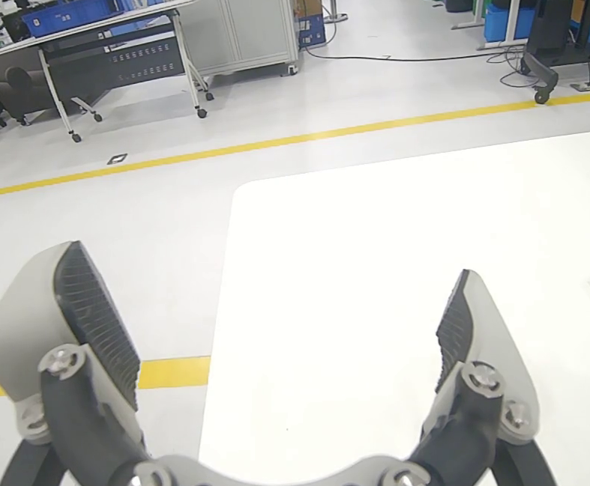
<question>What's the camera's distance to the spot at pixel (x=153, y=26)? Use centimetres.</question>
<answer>253.5 centimetres</answer>
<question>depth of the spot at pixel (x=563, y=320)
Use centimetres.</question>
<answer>30.3 centimetres</answer>
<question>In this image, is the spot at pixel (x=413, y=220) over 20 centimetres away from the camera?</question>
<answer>Yep</answer>
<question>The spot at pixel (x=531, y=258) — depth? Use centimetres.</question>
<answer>35.5 centimetres</answer>
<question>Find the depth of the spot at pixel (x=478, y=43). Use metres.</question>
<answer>2.918 metres</answer>
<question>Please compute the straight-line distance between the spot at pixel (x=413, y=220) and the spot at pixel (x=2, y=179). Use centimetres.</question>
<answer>320.5 centimetres</answer>
